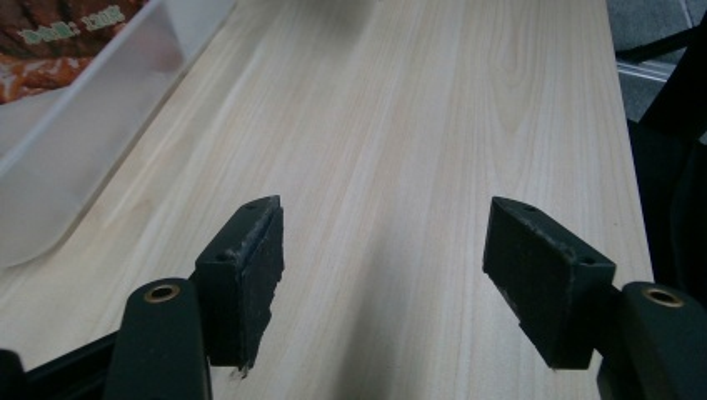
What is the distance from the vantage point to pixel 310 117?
0.664ft

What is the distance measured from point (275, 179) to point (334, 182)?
0.029m

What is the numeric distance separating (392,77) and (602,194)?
132 mm

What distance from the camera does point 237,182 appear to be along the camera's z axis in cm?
17.9

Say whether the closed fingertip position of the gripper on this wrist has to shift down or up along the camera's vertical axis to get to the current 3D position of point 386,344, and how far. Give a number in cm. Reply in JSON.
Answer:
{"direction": "down", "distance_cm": 5.0}

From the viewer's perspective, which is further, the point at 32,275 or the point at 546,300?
the point at 32,275

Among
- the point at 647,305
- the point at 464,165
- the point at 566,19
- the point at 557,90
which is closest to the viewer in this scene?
the point at 647,305

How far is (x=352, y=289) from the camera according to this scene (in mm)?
155

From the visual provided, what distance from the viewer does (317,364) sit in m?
0.139

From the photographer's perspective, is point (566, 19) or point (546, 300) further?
point (566, 19)

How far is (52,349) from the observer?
13.7 centimetres

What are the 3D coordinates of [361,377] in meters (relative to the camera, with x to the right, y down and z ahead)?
(0.003, 0.068, 0.138)

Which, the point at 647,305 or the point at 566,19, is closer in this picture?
the point at 647,305

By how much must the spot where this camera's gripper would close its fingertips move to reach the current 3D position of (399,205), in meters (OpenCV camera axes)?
(0.013, -0.005, 0.063)

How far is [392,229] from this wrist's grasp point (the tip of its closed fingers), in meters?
0.057

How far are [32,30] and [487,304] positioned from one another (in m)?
0.236

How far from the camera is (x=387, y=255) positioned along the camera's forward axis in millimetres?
163

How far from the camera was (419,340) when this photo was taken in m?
0.145

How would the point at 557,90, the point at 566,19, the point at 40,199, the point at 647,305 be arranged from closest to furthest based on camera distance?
the point at 647,305, the point at 40,199, the point at 557,90, the point at 566,19

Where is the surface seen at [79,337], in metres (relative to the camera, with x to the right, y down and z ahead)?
(-0.107, 0.053, 0.140)

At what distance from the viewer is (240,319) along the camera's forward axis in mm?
69

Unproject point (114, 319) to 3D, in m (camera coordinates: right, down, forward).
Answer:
(-0.096, 0.048, 0.144)

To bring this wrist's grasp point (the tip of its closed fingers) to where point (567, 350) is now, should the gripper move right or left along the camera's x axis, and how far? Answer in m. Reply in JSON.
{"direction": "right", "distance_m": 0.033}

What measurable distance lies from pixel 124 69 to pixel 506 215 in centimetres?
16.6

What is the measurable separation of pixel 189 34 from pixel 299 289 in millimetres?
154

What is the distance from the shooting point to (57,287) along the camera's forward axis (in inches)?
5.86

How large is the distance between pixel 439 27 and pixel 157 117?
0.623ft
